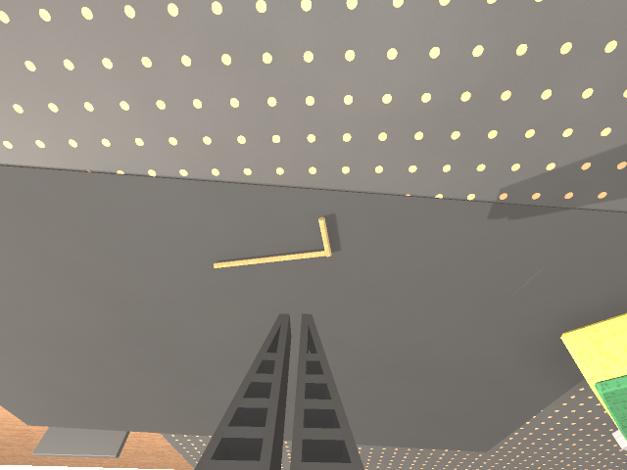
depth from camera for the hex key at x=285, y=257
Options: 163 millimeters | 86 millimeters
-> 163 millimeters
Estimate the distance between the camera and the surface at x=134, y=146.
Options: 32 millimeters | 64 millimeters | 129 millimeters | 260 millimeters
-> 129 millimeters
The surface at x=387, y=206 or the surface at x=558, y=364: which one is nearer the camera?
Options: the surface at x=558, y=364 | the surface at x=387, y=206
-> the surface at x=387, y=206
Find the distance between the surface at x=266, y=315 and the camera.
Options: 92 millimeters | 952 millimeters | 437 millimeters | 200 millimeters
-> 200 millimeters
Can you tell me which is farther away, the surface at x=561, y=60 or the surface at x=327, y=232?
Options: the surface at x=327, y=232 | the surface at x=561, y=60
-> the surface at x=327, y=232
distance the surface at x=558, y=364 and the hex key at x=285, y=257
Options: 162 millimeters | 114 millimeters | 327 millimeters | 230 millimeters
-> 230 millimeters
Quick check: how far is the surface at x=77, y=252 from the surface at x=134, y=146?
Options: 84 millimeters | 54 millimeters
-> 84 millimeters
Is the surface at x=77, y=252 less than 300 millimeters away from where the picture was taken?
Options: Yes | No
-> Yes
